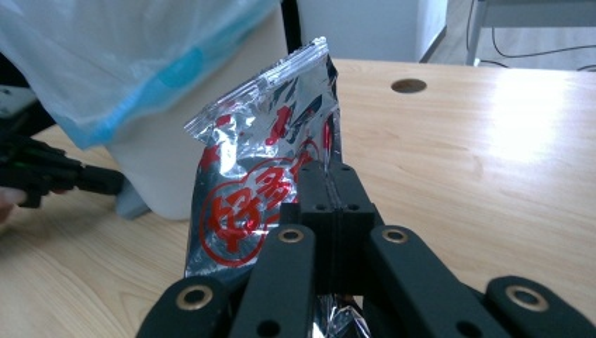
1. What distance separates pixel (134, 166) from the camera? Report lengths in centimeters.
25.6
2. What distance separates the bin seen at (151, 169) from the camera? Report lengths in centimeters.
25.7
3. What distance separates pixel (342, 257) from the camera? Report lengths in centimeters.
8.1
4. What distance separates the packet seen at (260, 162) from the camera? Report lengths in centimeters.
13.0
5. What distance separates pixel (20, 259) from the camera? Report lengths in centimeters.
30.2
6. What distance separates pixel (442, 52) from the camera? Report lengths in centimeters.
199.9
